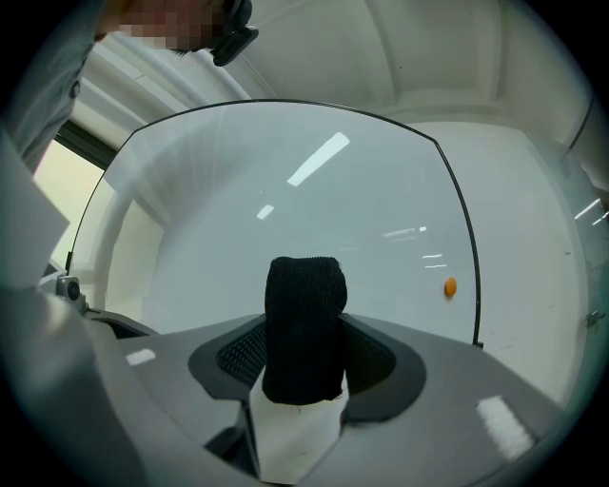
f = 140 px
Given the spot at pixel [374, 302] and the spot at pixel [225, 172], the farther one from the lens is the spot at pixel [225, 172].
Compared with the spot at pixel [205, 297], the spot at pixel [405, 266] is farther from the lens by 1.2 inches.
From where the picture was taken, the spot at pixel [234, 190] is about 8.1 inches away.
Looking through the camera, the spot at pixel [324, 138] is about 10.2 inches away.
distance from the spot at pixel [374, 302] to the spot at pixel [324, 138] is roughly 12.3 inches
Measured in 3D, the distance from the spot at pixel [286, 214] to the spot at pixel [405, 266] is 7.5 inches.
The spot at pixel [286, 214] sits 7.8 inches from the camera.
